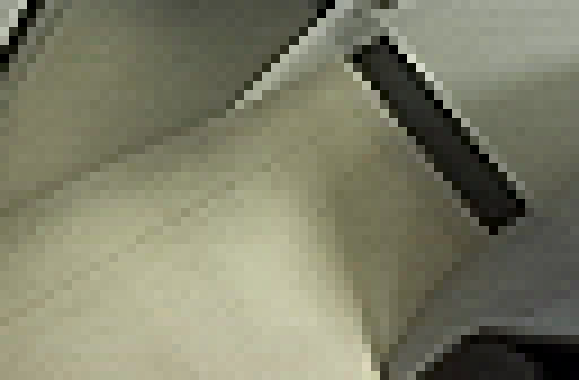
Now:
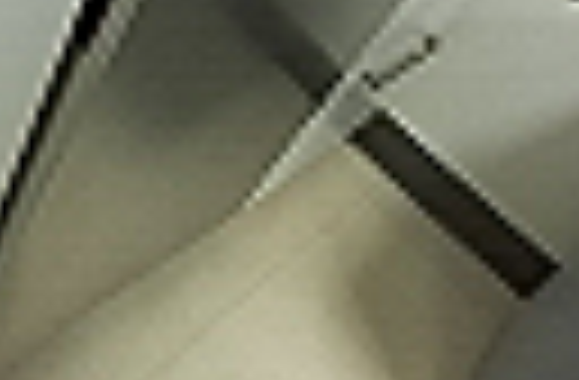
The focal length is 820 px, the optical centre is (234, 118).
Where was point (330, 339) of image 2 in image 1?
[300, 242]
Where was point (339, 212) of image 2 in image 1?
[328, 127]
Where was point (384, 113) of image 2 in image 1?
[387, 37]
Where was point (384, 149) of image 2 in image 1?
[382, 73]
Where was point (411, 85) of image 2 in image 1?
[418, 13]
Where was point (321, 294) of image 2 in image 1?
[298, 199]
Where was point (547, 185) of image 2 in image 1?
[534, 130]
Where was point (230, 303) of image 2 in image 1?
[210, 193]
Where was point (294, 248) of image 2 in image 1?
[279, 153]
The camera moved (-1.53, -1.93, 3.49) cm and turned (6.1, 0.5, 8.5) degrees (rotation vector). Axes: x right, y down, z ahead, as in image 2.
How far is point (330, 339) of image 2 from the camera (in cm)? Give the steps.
Same point in image 1: (300, 242)
Lens distortion: small
With the camera's turn undone = (300, 242) rotated by (-6.1, -0.5, -8.5) degrees = (319, 322)
Shift in y = 322 - 339 = -17 px
Pixels from centre = 322 - 118 = 204 px
Depth = (focal length * move down - pixels from centre * move ahead) / shift = (820 * (-1.93) - 204 * 3.49) / (-17) = (-1582.6 - 711.96) / (-17) = -2294.56 / (-17) = 135.0 cm
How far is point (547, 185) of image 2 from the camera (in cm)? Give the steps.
Same point in image 1: (534, 130)
Lens distortion: small
With the camera's turn undone = (534, 130) rotated by (-6.1, -0.5, -8.5) degrees = (532, 173)
Shift in x = 532 - 547 = -15 px
Pixels from centre = 532 - 234 = 298 px
Depth = (focal length * move right - pixels from centre * move ahead) / shift = (820 * (-1.53) - 298 * 3.49) / (-15) = (-1254.6 - 1040.02) / (-15) = -2294.62 / (-15) = 153.0 cm
